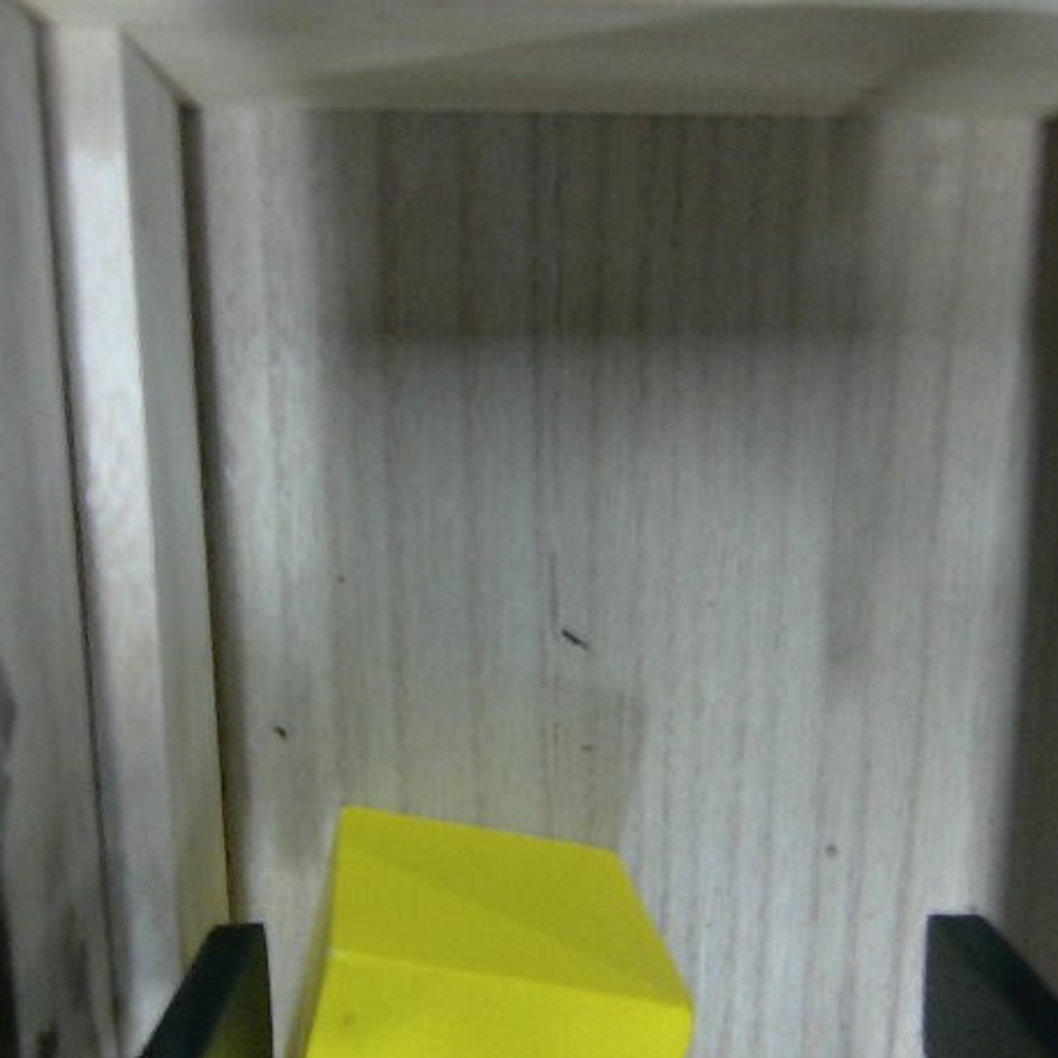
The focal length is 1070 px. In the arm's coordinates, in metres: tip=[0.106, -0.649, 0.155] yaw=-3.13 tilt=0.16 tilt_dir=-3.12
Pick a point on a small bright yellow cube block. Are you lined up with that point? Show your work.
Small bright yellow cube block: pixel (495, 975)
Spot straight below the gripper: (588, 942)
Error right in the image ≈ -0.017 m
Error up in the image ≈ 0.006 m, after correcting for the viewing angle (in raw pixels, the point is below the landing spot)
Image right, in the arm's axes = (cos(yaw), sin(yaw)) = (cos(-3.13), sin(-3.13)) = (-1.000, -0.012)
Image up, in the arm's axes = (-sin(yaw), cos(yaw)) = (0.012, -1.000)
Move = error right * image right + error up * image up = -0.017 * (-1.000, -0.012) + 0.006 * (0.012, -1.000) = (0.017, -0.006) m
Target = tip + move = (0.106, -0.649) + (0.017, -0.006) = (0.123, -0.655) m
Length of the move = sqrt(0.017^2 + (-0.006)^2) = 0.018 m
Lined up (within 0.02 m)? 0.018 < 0.02, so yes
